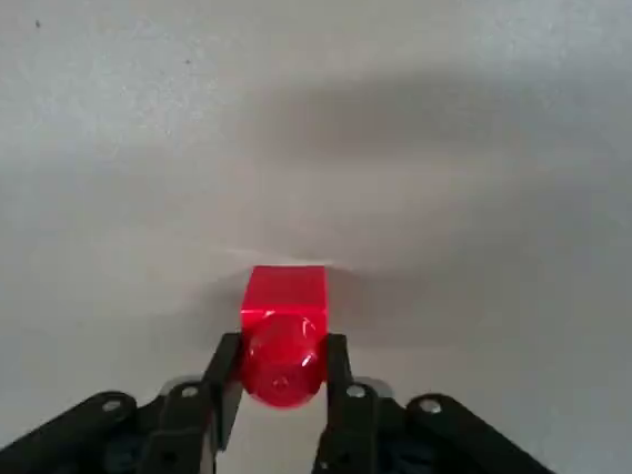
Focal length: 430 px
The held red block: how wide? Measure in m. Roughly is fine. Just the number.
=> 0.03
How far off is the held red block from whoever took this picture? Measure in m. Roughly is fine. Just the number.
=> 0.15
